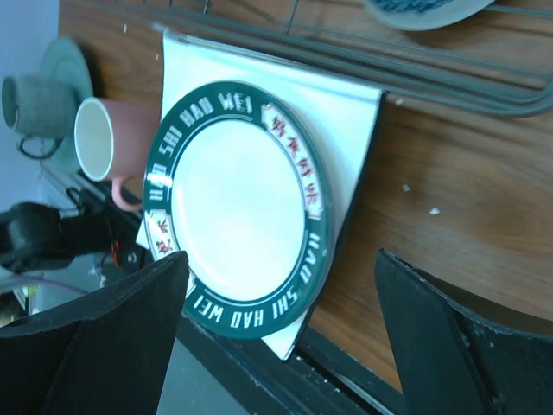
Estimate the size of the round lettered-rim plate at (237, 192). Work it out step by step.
True size ≈ 19.4 cm
Opposite edges: (227, 81), (248, 337)
Apparent size = √((248 − 227)² + (337 − 81)²) = 257 px
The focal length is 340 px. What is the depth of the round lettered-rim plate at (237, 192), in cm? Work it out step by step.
Depth = focal length × true size ÷ apparent size = 340 × 19.4 ÷ 257 = 25.7 cm
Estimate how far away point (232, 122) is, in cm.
26.5
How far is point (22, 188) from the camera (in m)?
0.682
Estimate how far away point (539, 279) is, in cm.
21.8
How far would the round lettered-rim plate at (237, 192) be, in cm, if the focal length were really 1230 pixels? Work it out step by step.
Depth = focal length × true size ÷ apparent size = 1230 × 19.4 ÷ 257 = 92.8 cm
